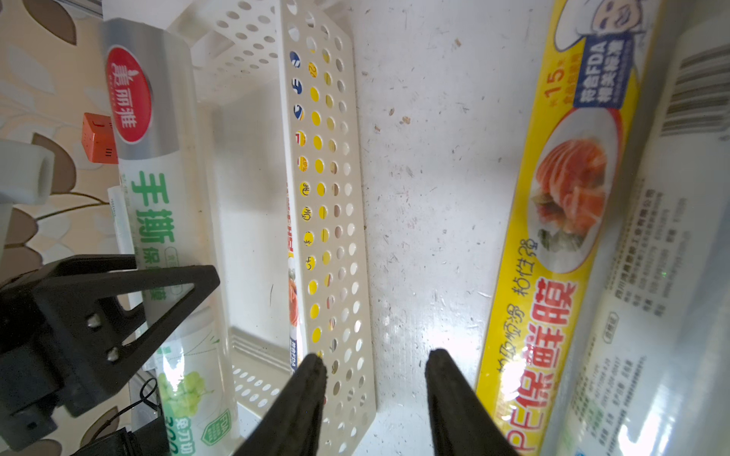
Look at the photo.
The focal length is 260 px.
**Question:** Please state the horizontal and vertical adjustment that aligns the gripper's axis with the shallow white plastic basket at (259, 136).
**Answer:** 0.119 m to the left, 0.044 m up

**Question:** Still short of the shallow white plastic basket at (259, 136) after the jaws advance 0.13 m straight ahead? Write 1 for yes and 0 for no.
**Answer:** 1

